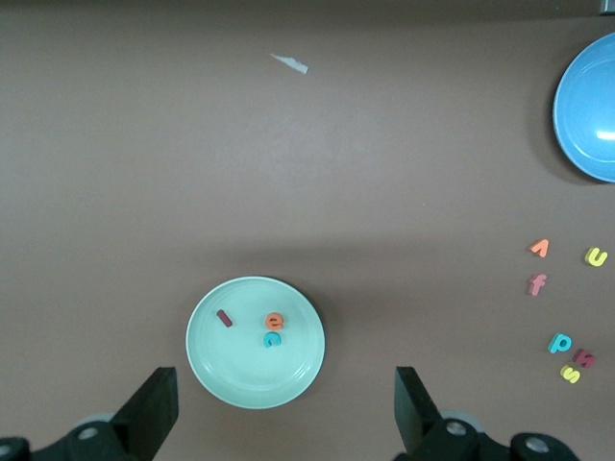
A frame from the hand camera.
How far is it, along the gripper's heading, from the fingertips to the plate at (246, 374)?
Roughly 37.3 cm
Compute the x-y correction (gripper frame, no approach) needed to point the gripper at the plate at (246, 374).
Left 8.5 cm, down 17.8 cm
